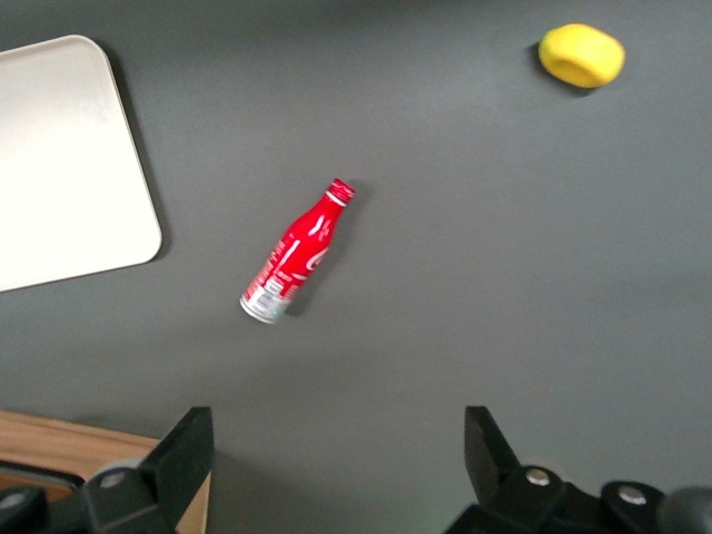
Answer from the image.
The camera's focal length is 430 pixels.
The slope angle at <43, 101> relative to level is 2 deg.
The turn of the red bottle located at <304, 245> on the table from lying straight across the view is 54 deg.
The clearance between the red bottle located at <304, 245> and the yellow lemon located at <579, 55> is 23.7 centimetres.
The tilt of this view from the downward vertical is 13 deg.
